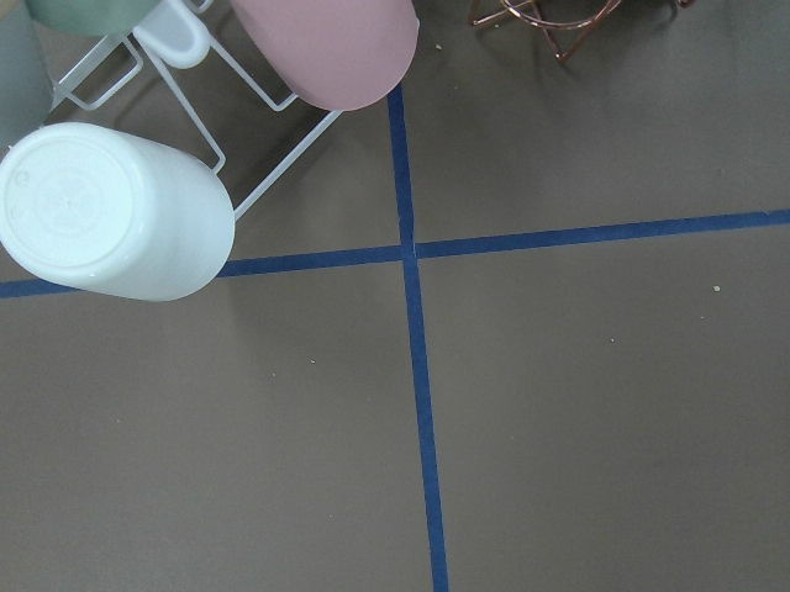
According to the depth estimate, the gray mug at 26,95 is twenty-eight centimetres from the camera.
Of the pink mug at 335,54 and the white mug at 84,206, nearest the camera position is the white mug.
